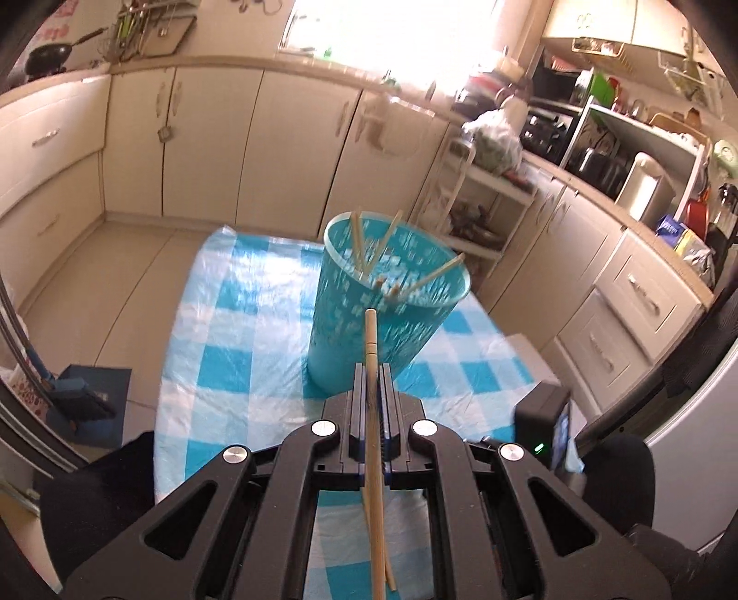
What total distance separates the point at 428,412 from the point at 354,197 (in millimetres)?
983

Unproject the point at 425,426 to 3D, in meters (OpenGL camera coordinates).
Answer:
(0.017, -0.037, -0.077)

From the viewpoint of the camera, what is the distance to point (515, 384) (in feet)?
1.243

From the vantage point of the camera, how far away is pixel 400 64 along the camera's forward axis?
3.781 feet

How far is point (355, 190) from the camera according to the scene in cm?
109.3

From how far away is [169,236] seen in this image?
101.8 cm

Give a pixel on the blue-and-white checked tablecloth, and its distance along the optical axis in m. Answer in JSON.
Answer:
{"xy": [240, 323], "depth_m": 0.316}

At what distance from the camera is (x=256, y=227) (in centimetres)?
114.4

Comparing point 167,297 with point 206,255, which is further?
point 167,297

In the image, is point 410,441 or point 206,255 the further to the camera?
point 206,255

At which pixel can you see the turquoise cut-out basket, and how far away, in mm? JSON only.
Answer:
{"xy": [351, 323], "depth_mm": 213}

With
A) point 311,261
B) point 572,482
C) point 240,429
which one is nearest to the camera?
point 572,482

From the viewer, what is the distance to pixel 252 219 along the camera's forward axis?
111.1 cm

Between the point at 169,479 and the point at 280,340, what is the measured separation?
0.202 meters

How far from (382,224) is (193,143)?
1.026m

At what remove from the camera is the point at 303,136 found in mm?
914

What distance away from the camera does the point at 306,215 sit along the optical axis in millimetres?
1140

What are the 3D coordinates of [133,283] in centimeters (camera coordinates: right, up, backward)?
(-84.8, 6.0, -77.2)

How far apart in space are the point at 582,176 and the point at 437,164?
0.665 metres

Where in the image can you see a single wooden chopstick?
[371,351]
